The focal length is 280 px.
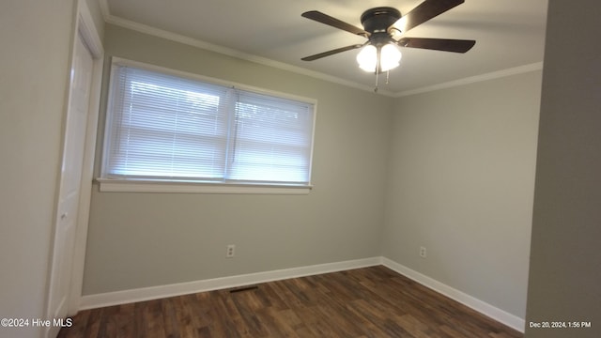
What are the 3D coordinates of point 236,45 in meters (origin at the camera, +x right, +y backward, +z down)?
(-0.61, -2.60, -1.16)

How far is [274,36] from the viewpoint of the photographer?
2.33 metres

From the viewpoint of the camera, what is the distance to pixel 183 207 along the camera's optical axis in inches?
102

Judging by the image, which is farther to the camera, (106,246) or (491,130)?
(491,130)

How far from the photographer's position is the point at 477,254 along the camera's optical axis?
2816 mm

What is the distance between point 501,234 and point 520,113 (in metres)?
1.15

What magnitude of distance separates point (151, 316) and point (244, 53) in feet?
8.20

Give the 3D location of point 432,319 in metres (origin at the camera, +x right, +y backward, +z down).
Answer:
(1.21, -2.53, 1.38)

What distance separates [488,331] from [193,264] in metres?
2.73

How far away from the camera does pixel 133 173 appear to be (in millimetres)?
2391

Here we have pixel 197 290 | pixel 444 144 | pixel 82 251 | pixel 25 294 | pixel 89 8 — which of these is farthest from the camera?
pixel 444 144

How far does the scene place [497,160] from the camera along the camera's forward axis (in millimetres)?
2703

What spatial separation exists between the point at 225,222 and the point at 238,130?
946mm

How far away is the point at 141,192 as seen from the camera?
242cm

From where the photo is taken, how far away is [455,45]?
65.6 inches

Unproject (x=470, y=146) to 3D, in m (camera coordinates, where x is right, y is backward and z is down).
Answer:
(1.81, -2.95, -0.24)

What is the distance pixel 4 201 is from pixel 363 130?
3.34 m

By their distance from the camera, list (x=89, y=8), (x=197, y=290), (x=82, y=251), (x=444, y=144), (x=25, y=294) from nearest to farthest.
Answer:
(x=25, y=294)
(x=89, y=8)
(x=82, y=251)
(x=197, y=290)
(x=444, y=144)

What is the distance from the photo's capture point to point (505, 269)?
259 centimetres

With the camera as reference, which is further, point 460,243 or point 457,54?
point 460,243

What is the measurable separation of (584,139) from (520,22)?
1793 mm

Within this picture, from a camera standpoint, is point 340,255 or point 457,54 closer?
point 457,54

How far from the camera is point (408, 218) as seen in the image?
140 inches
